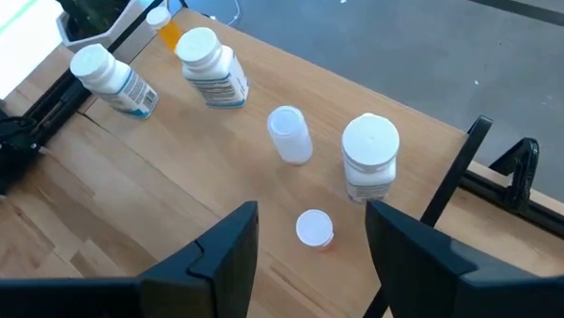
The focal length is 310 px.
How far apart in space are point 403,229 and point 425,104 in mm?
1447

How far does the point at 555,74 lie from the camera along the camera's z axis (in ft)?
4.27

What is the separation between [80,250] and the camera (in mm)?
486

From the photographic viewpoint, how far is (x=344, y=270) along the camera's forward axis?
261 mm

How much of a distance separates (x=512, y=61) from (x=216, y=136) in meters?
1.57

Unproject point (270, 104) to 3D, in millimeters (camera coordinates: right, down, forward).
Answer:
(-12, -59, 335)

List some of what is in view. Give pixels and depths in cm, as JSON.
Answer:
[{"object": "small pink white-capped bottle", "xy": [314, 229], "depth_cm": 22.0}]

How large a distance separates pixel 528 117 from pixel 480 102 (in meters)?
0.19

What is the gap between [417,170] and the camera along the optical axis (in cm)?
28.0

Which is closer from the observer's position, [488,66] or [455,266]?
[455,266]

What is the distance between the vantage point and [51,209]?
0.53 m

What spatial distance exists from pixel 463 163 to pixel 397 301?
0.20 m

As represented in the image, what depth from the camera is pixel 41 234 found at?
1.680ft

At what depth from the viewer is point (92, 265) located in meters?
0.47

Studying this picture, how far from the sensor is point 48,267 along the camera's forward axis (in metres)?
0.49

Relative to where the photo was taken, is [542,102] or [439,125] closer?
[439,125]

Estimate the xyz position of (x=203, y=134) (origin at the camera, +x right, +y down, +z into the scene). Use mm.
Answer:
(-85, -27, 338)

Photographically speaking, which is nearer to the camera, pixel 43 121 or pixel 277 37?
pixel 43 121
